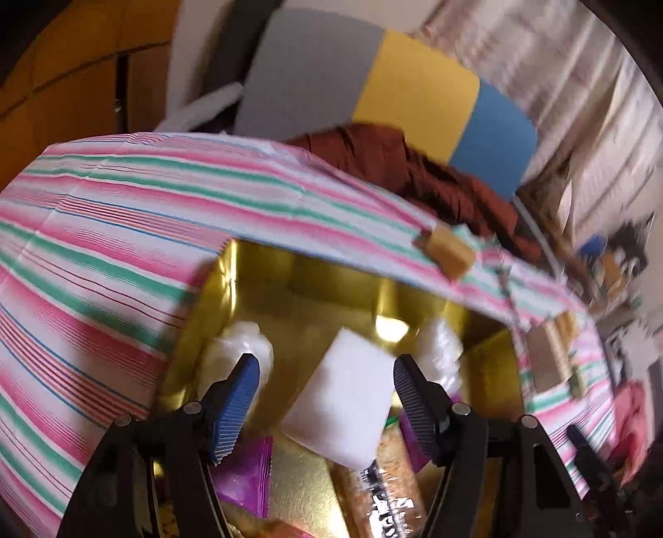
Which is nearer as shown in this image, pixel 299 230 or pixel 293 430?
pixel 293 430

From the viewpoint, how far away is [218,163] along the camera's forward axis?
0.285 meters

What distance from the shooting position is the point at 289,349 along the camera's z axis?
0.184m

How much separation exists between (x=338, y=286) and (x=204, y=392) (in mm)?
123

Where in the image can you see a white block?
(344,393)

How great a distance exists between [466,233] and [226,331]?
0.359 meters

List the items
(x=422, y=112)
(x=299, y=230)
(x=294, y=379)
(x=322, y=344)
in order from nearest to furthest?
(x=294, y=379)
(x=322, y=344)
(x=299, y=230)
(x=422, y=112)

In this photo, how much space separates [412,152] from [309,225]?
384mm

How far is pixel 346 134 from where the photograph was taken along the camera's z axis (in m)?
0.422

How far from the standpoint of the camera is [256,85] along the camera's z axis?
0.595m

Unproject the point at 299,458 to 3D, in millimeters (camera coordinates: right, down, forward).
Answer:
(-18, 112, 142)

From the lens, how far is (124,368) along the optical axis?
13.6 centimetres

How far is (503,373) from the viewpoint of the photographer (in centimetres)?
19.5

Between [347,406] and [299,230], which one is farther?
[299,230]

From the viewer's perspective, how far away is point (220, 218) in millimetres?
239

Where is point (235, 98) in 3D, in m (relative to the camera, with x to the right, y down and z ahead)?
(-0.277, -0.584, 0.582)

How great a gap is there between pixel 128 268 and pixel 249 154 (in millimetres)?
227

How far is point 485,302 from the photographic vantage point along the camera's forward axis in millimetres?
297
